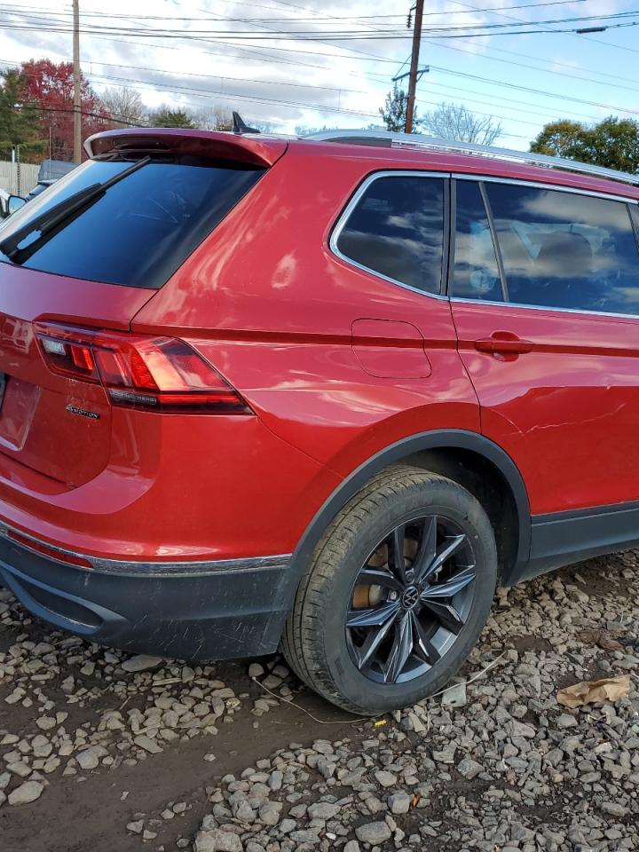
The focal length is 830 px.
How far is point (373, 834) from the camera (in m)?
2.240
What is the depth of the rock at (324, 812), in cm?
230.9
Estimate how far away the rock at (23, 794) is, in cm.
226.6
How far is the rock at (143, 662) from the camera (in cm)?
293.8
